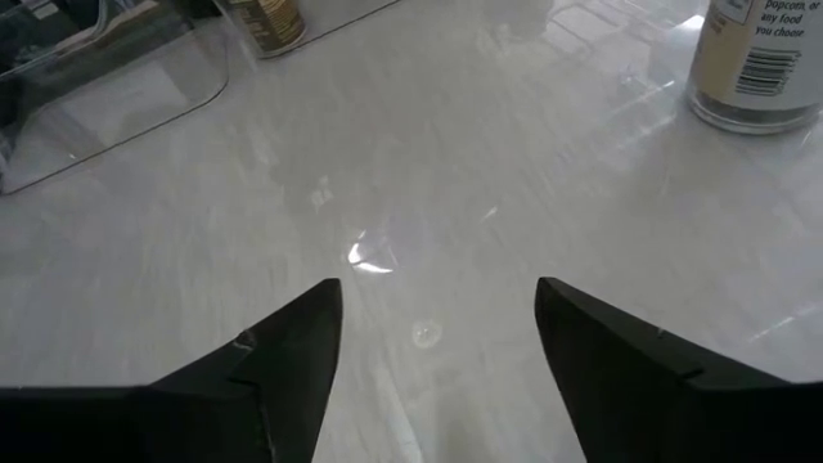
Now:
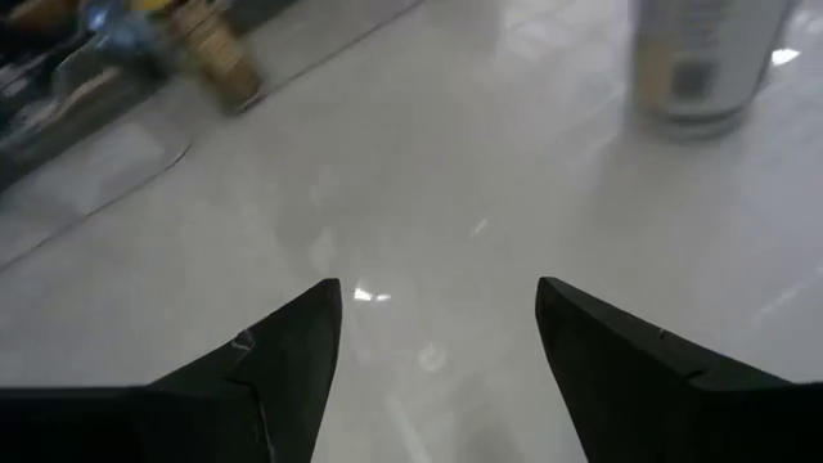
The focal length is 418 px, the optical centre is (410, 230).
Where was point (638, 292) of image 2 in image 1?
[674, 283]
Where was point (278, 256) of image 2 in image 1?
[305, 206]
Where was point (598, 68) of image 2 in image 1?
[657, 53]
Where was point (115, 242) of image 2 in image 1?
[140, 174]
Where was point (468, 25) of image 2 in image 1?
out of view
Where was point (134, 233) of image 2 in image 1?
[160, 168]
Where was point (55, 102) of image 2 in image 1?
[92, 27]
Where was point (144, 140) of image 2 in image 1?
[176, 77]
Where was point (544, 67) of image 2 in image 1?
[599, 45]
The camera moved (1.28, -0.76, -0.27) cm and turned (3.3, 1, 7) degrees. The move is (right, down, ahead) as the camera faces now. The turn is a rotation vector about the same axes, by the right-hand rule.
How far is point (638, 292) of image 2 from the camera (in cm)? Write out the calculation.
Match in image 1: (674, 283)
Lens distortion: small
With the camera's turn undone = (674, 283) rotated by (-3.3, -1, -7) degrees = (672, 275)
Disparity in x = 672 - 638 = 34 px
Pixels from centre = 672 - 410 = 262 px
Depth = (focal length * move right - pixels from centre * move ahead) / disparity = (418 * 1.28 - 262 * (-0.27)) / 34 = (535.04 - (-70.74)) / 34 = 605.78 / 34 = 17.8 cm
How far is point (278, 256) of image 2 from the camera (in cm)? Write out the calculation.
Match in image 1: (305, 206)
Lens distortion: small
With the camera's turn undone = (305, 206) rotated by (-3.3, -1, -7) degrees = (297, 243)
Disparity in x = 297 - 278 = 19 px
Pixels from centre = 297 - 410 = -113 px
Depth = (focal length * move right - pixels from centre * move ahead) / disparity = (418 * 1.28 - (-113) * (-0.27)) / 19 = (535.04 - 30.51) / 19 = 504.53 / 19 = 26.6 cm
